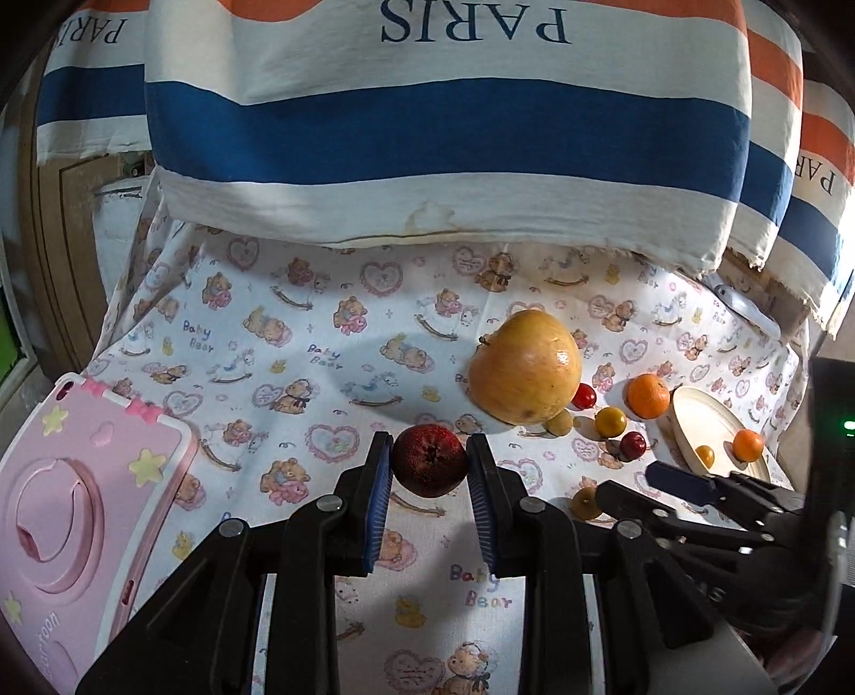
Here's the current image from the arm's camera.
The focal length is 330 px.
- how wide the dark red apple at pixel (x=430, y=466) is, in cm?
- 2.6 centimetres
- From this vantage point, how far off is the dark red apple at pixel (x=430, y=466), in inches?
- 4.2 inches
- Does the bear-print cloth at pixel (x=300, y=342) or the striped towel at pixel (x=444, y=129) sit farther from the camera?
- the bear-print cloth
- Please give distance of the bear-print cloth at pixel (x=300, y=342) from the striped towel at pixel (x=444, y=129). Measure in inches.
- 8.3 inches
